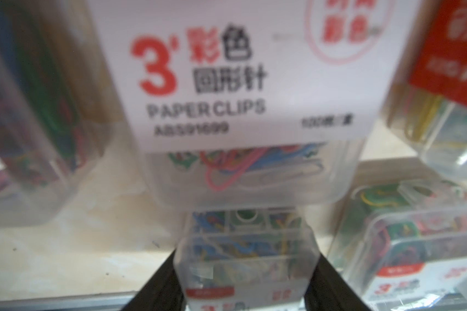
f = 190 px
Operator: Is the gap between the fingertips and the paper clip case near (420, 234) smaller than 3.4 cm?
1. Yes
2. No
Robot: 2
